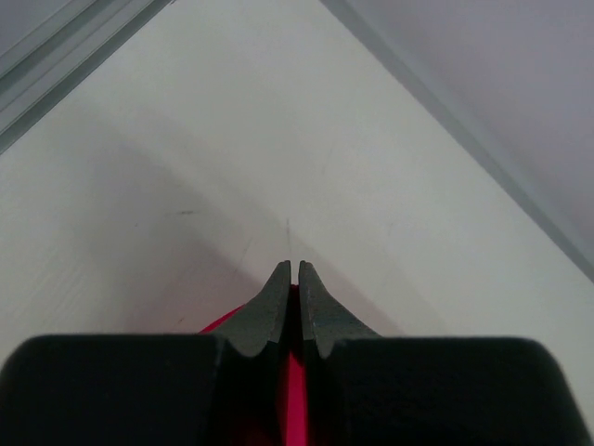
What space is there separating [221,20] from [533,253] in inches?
14.46

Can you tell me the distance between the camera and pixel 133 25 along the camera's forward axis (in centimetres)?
26.5

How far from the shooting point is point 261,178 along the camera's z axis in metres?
0.275

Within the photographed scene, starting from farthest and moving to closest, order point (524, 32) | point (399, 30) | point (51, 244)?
1. point (399, 30)
2. point (524, 32)
3. point (51, 244)

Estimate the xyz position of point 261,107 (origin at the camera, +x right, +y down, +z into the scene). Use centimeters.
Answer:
(-2.9, -9.4, 28.2)

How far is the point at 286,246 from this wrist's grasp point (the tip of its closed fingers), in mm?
127

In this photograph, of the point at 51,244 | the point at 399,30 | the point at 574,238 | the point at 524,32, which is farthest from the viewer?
the point at 574,238

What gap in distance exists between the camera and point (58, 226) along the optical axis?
0.732 ft

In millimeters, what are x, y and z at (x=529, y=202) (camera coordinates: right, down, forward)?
(246, -29, 386)

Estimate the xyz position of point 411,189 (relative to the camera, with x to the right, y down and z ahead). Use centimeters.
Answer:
(10.1, -3.6, 32.6)

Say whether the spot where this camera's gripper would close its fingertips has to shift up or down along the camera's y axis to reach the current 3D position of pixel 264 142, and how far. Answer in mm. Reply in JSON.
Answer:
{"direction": "up", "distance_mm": 83}

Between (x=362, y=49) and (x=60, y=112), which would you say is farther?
(x=362, y=49)

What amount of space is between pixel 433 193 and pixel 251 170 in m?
0.172

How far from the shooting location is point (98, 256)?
0.229m

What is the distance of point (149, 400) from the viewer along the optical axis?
31 millimetres

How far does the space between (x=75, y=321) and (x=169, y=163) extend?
11.7 cm

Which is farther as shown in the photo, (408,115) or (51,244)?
(408,115)

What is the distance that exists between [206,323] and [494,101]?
31.0 centimetres

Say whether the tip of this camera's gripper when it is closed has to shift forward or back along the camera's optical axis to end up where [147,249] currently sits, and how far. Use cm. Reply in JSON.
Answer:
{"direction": "forward", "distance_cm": 9.0}

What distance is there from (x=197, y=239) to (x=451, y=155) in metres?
0.249

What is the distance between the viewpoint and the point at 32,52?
24.8cm

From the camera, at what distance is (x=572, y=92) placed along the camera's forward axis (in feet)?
0.929

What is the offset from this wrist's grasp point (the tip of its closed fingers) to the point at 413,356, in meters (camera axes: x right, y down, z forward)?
(0.012, -0.006, -0.117)

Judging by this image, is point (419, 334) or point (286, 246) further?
point (419, 334)

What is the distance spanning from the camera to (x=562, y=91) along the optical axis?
28.7 cm

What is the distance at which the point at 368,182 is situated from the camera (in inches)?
12.19

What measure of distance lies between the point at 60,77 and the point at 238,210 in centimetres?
14.9
